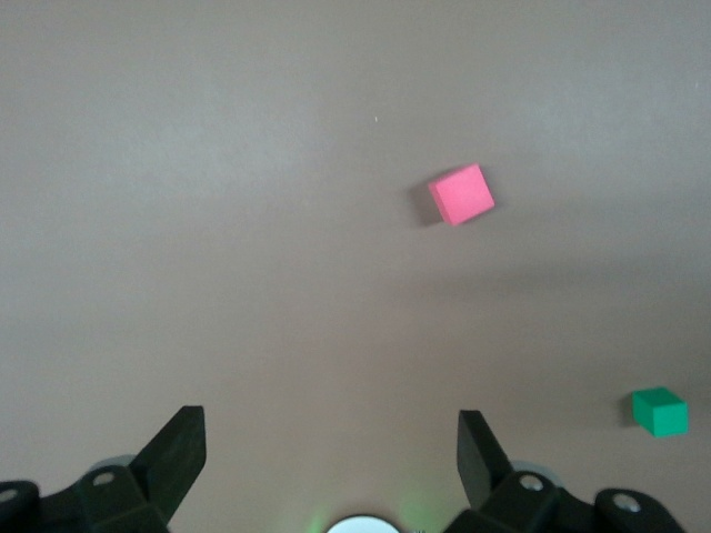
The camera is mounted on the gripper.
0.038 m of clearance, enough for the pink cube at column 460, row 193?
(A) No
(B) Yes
(A)
